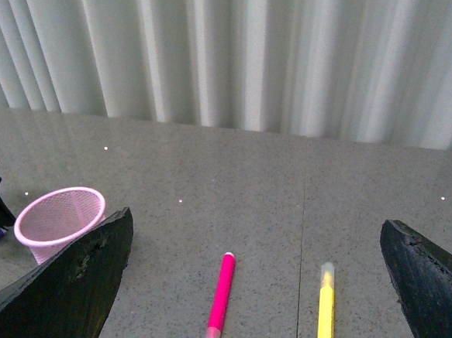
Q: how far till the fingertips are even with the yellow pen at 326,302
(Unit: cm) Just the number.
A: 12.7
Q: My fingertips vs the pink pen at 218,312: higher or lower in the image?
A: higher
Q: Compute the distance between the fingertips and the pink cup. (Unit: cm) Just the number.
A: 34.0
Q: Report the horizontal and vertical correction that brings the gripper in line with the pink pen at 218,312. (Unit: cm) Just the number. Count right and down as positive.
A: (-2.3, 23.1)
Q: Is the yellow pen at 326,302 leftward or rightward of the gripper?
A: right
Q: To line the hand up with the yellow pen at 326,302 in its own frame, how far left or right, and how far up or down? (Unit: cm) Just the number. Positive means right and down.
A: (9.1, 22.7)
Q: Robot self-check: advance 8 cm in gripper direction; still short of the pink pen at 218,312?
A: yes
